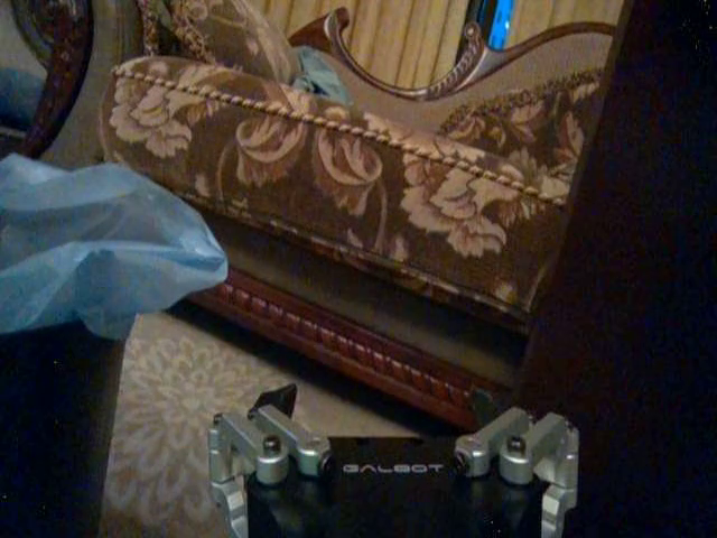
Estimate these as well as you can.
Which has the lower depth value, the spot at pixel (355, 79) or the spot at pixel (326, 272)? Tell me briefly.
The spot at pixel (326, 272), by the look of it.
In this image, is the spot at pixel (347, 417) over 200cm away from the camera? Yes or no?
no
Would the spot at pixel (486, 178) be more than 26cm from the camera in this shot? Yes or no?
yes
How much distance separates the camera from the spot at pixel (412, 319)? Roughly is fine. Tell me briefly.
The spot at pixel (412, 319) sits about 74cm away.
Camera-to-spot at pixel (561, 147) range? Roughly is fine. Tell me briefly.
Maybe 122cm.
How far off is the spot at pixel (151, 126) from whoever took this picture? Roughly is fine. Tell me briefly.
The spot at pixel (151, 126) sits about 72cm away.
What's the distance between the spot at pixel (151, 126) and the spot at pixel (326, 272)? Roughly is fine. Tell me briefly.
41cm or so.
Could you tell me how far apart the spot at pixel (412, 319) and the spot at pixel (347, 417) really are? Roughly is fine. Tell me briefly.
Just about 22cm.
